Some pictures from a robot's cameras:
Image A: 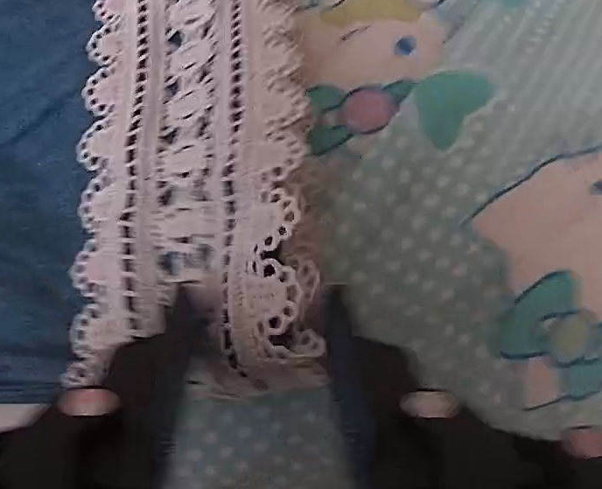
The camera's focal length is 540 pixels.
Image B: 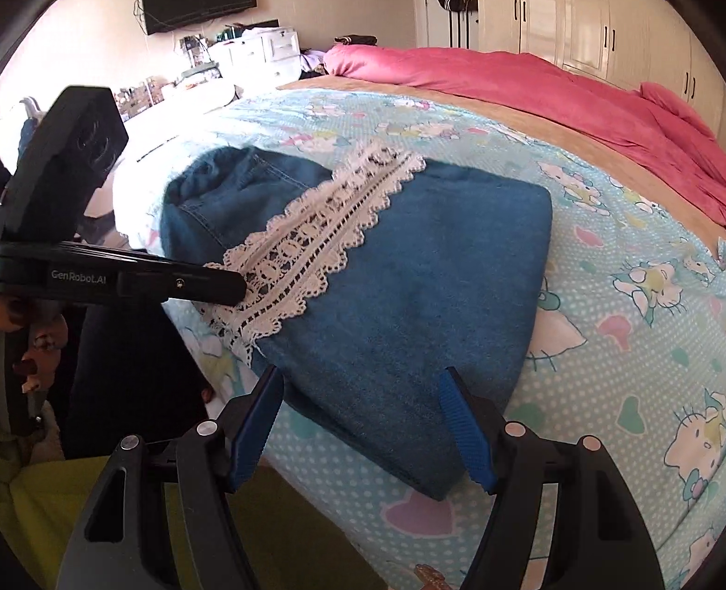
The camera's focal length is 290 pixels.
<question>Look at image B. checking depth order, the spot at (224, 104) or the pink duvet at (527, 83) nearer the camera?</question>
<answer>pink duvet at (527, 83)</answer>
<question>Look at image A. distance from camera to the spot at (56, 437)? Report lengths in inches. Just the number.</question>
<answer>2.8</answer>
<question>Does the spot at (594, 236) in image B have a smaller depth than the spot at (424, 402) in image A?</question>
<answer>No.</answer>
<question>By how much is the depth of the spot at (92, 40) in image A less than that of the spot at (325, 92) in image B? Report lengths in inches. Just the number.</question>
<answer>17.7</answer>
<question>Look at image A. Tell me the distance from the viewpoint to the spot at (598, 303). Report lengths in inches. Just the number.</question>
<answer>5.1</answer>
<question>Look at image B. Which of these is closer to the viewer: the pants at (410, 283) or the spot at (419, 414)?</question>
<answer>spot at (419, 414)</answer>
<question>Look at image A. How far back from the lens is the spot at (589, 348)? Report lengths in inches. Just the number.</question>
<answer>5.0</answer>
